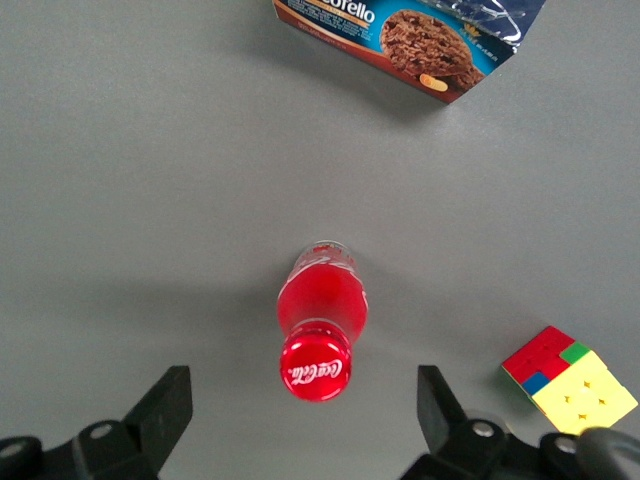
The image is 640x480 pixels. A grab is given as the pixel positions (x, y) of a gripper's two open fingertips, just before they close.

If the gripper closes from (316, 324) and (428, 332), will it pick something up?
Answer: No

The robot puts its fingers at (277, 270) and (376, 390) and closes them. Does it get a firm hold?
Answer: Yes

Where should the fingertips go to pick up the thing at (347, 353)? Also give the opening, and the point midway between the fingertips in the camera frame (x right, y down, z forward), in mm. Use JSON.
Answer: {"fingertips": [[262, 321], [374, 328]], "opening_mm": 49, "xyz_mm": [-3, 37, 171]}

